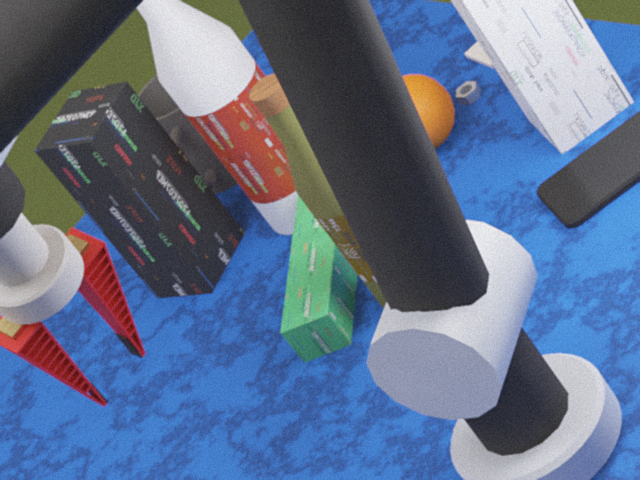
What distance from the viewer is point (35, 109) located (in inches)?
54.31

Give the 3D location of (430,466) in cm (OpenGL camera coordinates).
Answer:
(8.2, -16.8, -161.4)

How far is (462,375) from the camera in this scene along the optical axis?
1446mm

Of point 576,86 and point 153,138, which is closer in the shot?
point 576,86

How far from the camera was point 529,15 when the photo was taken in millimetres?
1734

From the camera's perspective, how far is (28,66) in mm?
1336

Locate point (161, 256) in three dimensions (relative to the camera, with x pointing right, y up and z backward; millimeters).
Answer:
(-140, -15, -1923)

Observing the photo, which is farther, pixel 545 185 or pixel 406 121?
pixel 545 185

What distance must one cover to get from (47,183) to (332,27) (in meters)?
2.520

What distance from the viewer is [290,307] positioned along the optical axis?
1786 mm

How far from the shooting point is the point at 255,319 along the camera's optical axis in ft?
6.145

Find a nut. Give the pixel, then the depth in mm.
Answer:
[468, 93], 1926 mm

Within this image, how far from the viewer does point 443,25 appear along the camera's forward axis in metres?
2.052

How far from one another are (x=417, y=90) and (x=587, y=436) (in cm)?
47.1

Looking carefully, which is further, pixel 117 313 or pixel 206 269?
pixel 206 269

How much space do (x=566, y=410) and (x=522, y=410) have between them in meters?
0.042

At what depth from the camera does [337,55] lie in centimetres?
129.4

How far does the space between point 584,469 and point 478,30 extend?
0.414 metres
